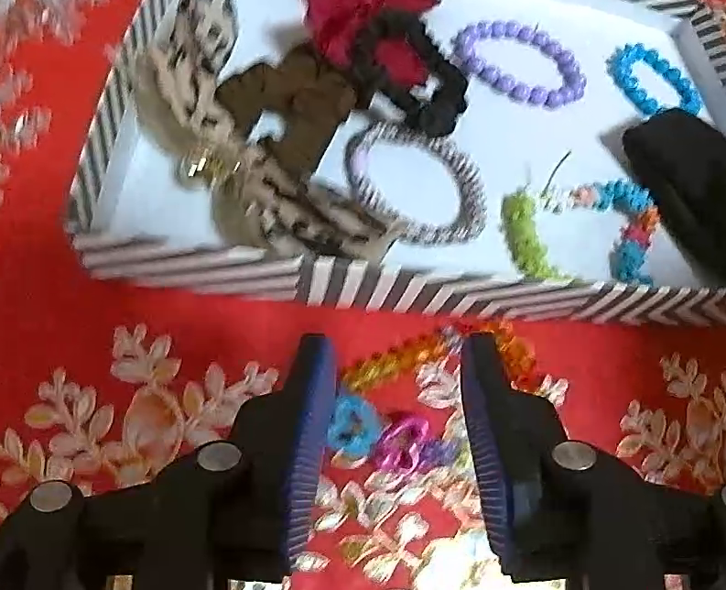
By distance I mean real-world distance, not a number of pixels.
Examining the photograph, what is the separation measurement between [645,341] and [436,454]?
0.107m

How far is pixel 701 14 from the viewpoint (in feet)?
0.975

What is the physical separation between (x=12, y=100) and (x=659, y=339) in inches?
12.55

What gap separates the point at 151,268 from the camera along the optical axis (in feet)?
0.593

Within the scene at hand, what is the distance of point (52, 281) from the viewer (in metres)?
0.192

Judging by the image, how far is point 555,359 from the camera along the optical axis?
8.33 inches

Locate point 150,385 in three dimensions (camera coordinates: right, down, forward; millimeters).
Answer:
(-73, 33, 184)

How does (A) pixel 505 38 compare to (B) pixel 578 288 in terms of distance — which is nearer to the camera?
(B) pixel 578 288

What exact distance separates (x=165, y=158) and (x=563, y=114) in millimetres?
197

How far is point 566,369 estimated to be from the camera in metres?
0.211

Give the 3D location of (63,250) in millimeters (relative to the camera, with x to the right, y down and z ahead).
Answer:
(-117, -13, 198)

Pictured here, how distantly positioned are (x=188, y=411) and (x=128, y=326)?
0.125ft

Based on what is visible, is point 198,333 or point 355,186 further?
point 355,186

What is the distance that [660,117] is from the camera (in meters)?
0.246

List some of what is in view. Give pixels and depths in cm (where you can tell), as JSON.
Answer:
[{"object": "striped tray", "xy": [546, 300], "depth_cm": 19.3}, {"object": "bright bracelet", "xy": [406, 453]}]

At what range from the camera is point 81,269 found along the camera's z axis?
0.644ft

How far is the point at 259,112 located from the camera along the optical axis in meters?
0.216

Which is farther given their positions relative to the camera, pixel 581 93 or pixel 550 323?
pixel 581 93
